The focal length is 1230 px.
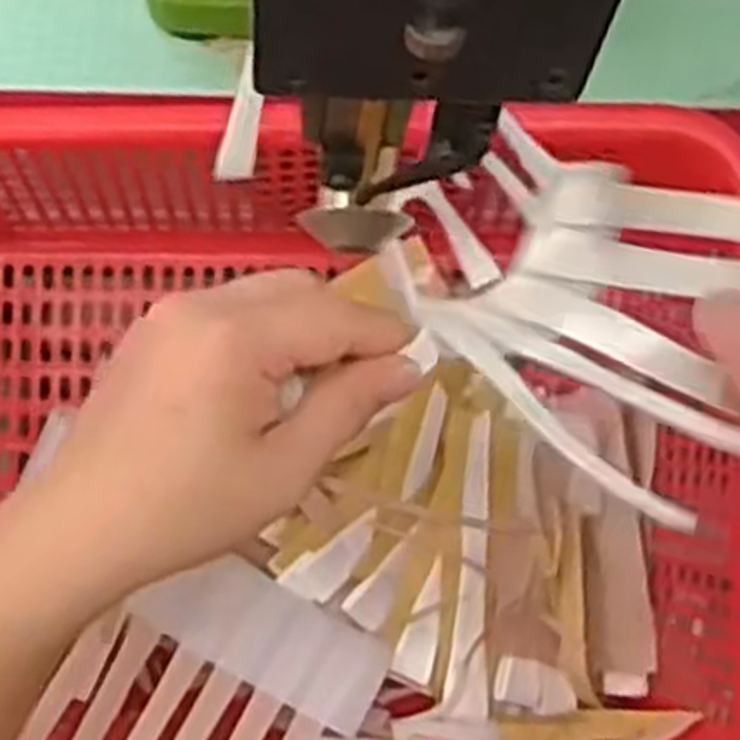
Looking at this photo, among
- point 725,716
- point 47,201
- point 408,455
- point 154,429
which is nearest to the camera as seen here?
point 154,429

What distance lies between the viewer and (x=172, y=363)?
348 millimetres

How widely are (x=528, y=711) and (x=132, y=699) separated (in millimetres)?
195

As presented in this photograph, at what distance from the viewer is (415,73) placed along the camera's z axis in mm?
284

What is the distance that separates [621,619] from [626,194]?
26.3cm

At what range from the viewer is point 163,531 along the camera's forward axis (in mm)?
352

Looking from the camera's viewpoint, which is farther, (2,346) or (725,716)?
(2,346)

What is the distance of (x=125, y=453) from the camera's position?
34.8cm

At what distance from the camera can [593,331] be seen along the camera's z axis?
0.427m

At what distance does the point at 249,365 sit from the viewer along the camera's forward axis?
1.138 feet

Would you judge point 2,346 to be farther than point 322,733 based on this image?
Yes

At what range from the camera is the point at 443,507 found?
626mm

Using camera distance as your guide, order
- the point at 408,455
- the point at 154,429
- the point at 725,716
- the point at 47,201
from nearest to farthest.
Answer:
1. the point at 154,429
2. the point at 725,716
3. the point at 408,455
4. the point at 47,201

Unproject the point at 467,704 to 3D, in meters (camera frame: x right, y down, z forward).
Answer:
(0.046, 0.162, 0.605)

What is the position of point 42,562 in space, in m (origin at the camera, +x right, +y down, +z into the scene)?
(-0.095, 0.056, 0.350)

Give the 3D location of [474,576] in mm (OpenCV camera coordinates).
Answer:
(51, 102, 618)

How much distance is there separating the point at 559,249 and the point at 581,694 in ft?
0.863

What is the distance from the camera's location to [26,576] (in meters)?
0.350

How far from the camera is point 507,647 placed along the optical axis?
2.014 ft

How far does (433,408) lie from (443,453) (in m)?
0.023

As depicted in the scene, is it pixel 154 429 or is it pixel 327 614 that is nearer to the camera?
pixel 154 429

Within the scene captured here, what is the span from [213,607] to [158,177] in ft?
1.699

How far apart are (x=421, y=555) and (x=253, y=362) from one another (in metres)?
0.296
